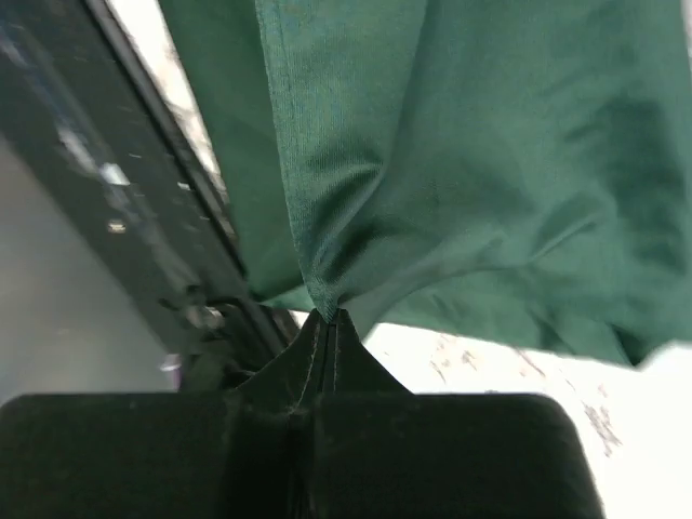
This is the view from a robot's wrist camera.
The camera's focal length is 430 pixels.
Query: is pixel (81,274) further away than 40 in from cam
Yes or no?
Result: No.
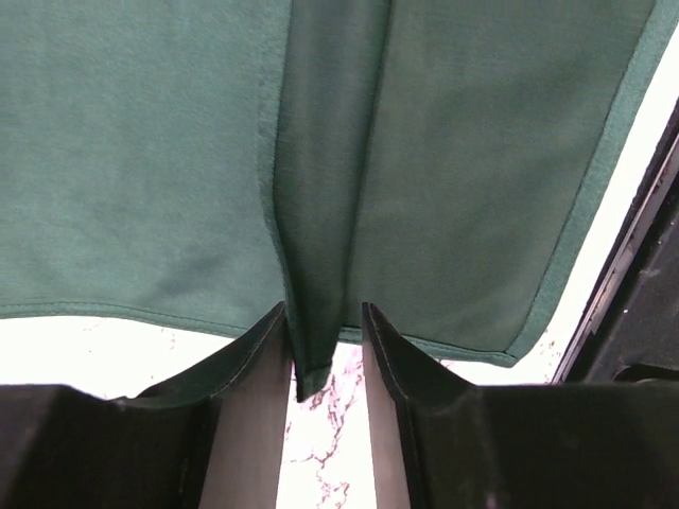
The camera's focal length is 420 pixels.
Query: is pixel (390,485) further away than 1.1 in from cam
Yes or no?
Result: Yes.
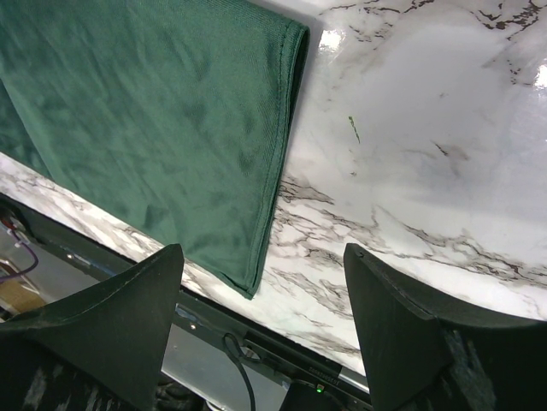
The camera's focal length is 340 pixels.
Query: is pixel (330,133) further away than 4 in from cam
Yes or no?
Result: Yes.
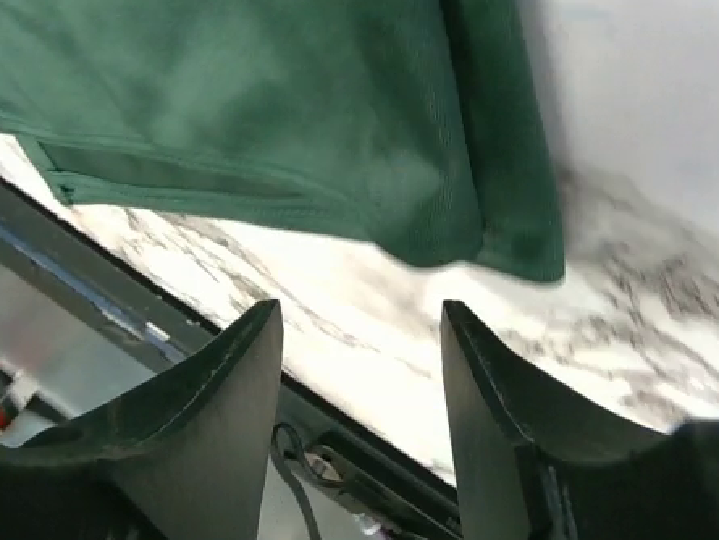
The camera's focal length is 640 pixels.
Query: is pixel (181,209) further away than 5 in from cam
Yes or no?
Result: Yes.
